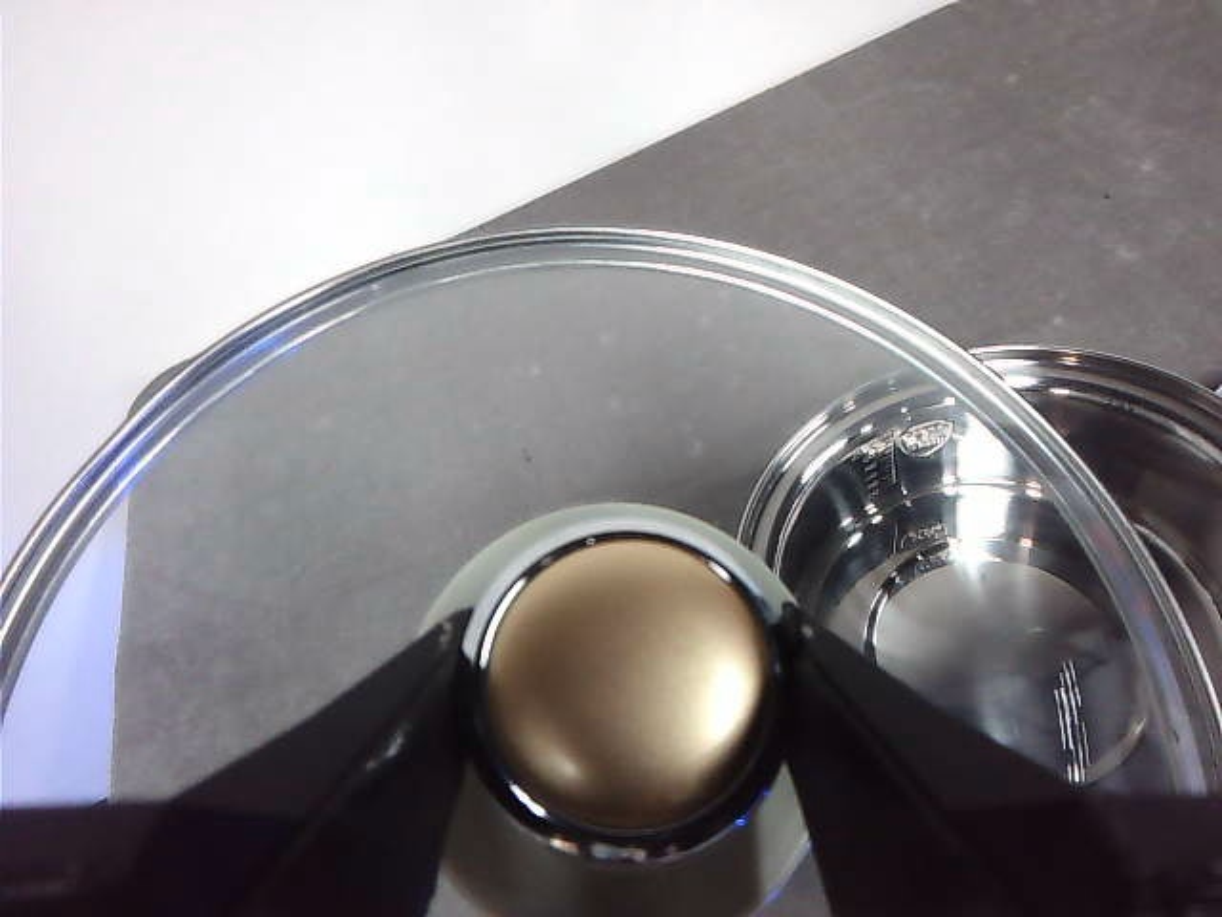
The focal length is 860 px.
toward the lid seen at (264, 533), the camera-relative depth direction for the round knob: farther
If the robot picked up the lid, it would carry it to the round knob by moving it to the right in the frame.
